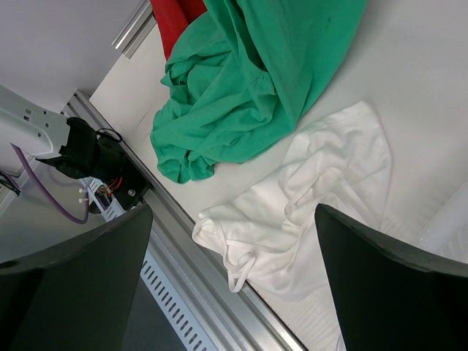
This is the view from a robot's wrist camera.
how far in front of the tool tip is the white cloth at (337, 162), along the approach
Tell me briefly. Approximately 0.171 m.
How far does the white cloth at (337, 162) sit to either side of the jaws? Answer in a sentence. It comes to 0.135 m to the right.
